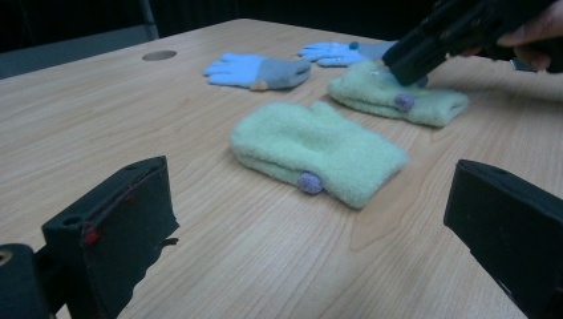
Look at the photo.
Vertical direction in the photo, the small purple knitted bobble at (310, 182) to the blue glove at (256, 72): up.
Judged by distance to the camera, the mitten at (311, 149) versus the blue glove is closer.
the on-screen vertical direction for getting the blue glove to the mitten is down
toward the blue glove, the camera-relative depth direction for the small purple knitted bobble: farther
